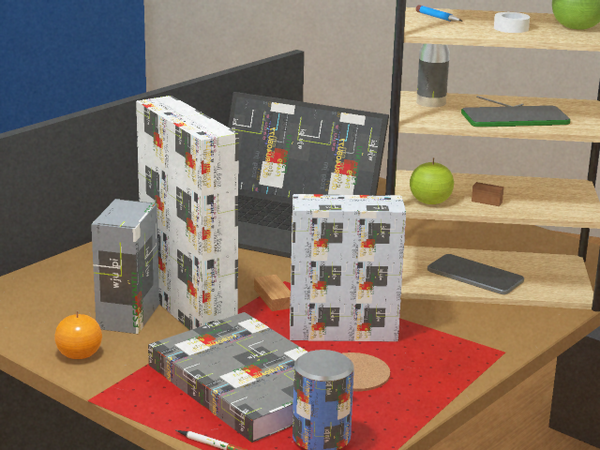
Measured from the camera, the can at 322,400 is 1.49 m away.
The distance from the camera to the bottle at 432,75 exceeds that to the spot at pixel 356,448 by 0.35 m.
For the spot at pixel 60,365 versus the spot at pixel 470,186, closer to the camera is the spot at pixel 60,365.
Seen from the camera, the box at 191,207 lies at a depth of 1.73 m.
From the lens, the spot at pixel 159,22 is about 4.56 m away.
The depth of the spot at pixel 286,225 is 2.16 m.
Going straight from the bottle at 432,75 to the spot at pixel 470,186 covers 0.20 m.
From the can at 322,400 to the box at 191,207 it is 0.38 m.
